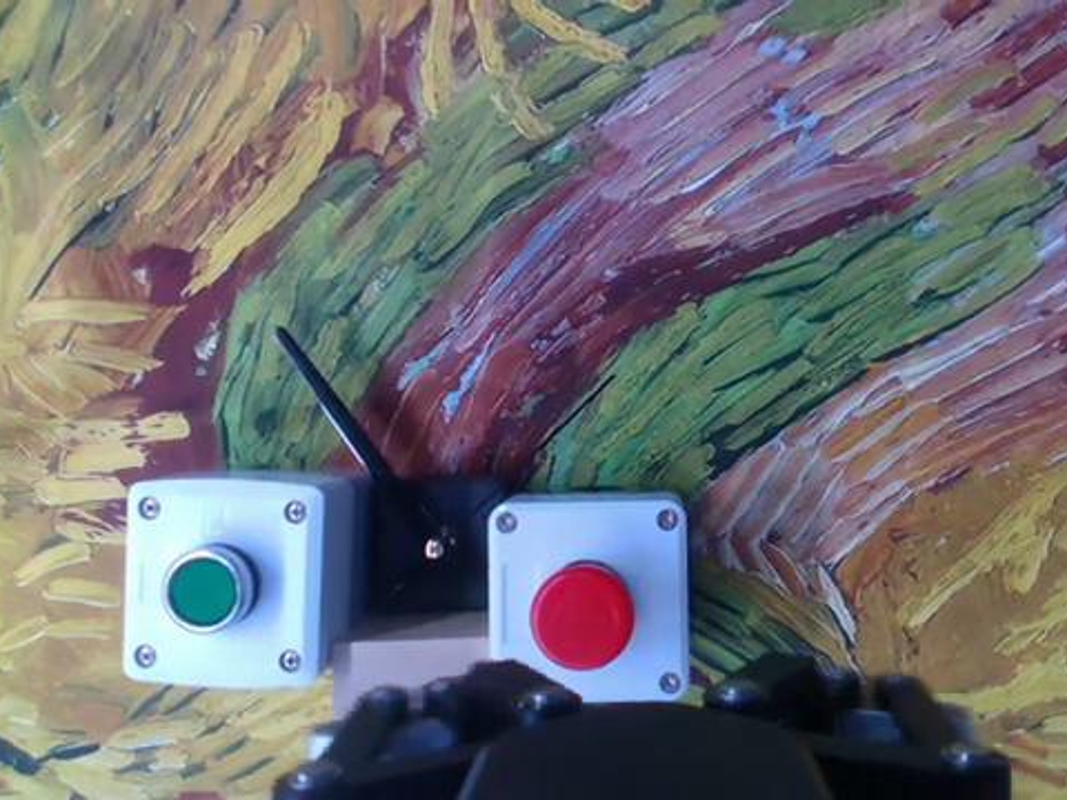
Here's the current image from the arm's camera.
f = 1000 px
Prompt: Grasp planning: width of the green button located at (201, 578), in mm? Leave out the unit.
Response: 22

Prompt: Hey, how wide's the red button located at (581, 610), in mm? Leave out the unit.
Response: 33

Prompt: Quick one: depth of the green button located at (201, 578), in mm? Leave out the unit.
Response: 345

